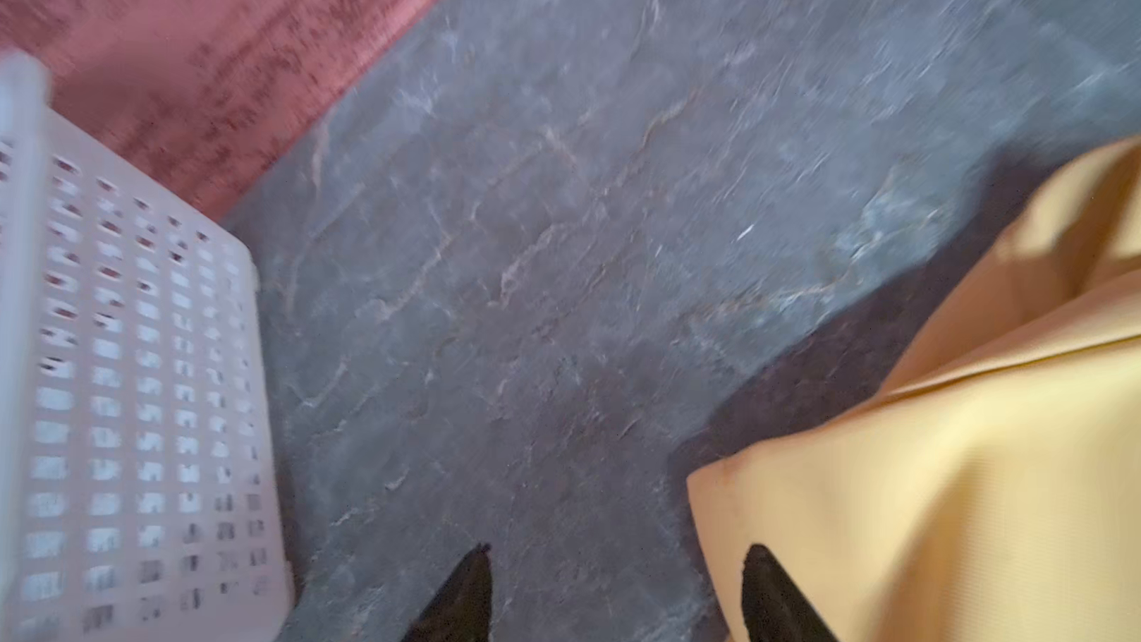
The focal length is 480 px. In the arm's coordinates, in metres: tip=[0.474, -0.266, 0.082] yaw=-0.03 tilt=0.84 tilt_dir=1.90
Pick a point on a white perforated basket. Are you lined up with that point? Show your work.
White perforated basket: at (127, 394)
Where the gripper would land if lowered vertically: (694, 528)
Error right in the image ≈ -0.183 m
Error up in the image ≈ 0.042 m
Image right, in the arm's axes = (cos(yaw), sin(yaw)) = (cos(-0.03), sin(-0.03)) = (1.000, -0.030)
Image up, in the arm's axes = (-sin(yaw), cos(yaw)) = (0.030, 1.000)
Move = error right × image right + error up × image up = -0.183 × (1.000, -0.030) + 0.042 × (0.030, 1.000) = (-0.182, 0.047) m
New position = tip + move = (0.474, -0.266) + (-0.182, 0.047) = (0.292, -0.219) m
Distance to move = √((-0.182)² + 0.047²) = 0.188 m
Lined up (within 0.02 m)? 0.188 ≥ 0.02, so no
